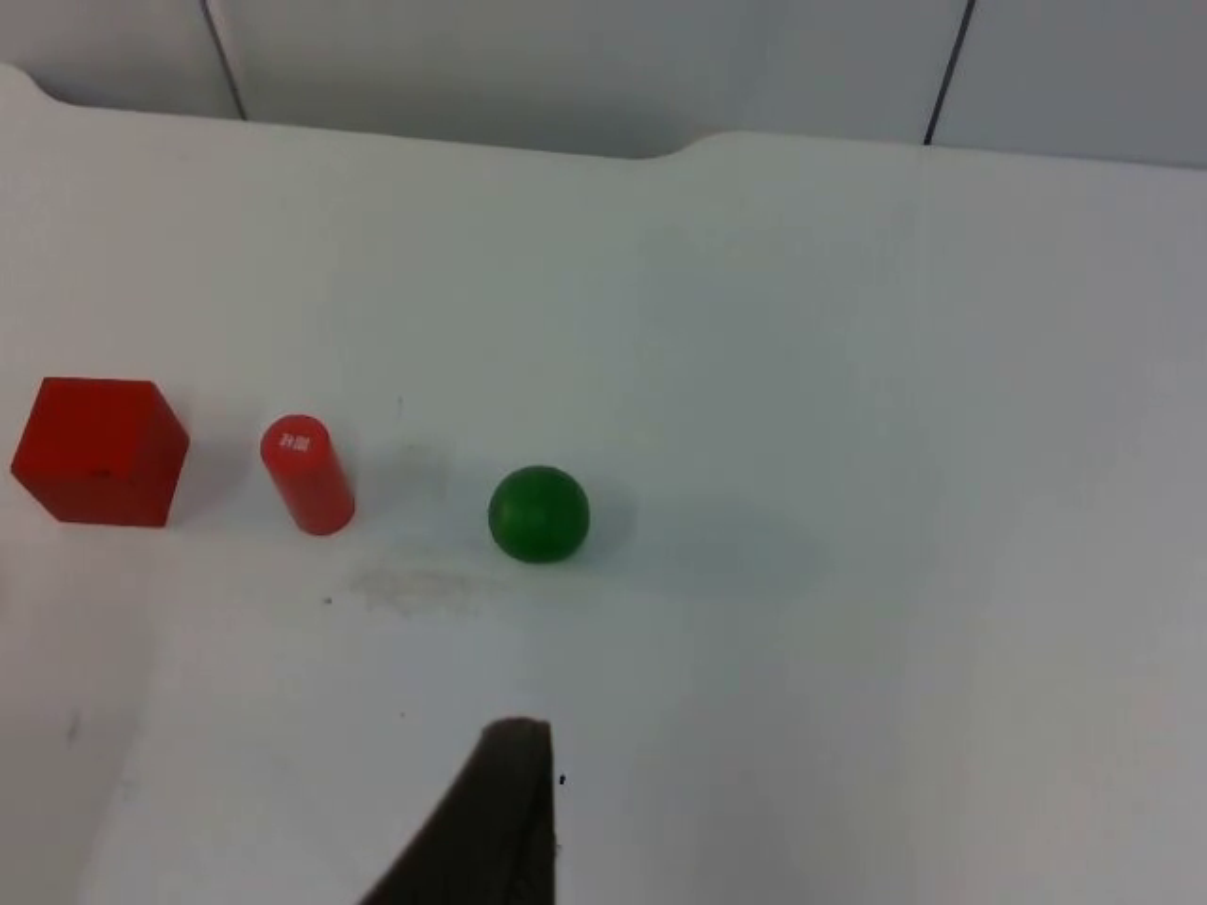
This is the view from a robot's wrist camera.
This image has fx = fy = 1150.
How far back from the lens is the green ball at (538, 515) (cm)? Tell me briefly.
I'd estimate 49.2 cm.

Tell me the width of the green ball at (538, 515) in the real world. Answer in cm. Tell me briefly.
The green ball at (538, 515): about 4.4 cm.

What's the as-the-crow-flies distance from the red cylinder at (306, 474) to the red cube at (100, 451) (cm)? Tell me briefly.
About 9.0 cm.

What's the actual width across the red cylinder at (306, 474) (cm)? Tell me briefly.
Maybe 2.8 cm.

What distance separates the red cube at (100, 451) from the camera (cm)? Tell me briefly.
It's 49.1 cm away.

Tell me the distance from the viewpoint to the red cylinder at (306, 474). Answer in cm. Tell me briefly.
48.0 cm, roughly.

